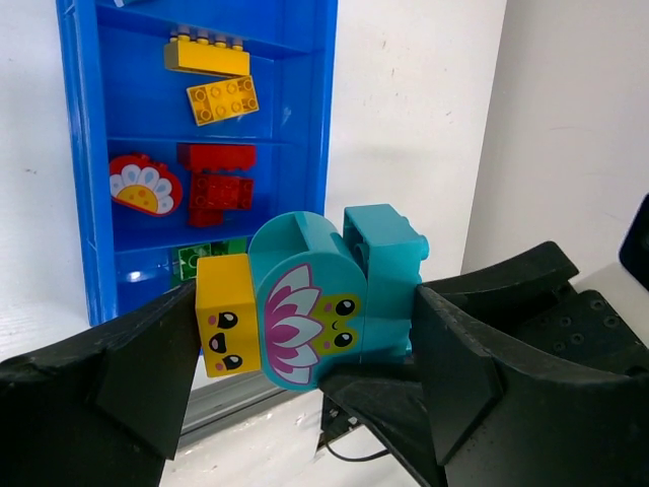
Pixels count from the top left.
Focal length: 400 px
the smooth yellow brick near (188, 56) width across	2.4 cm.
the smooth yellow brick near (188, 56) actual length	6.9 cm.
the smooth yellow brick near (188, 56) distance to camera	31.3 cm.
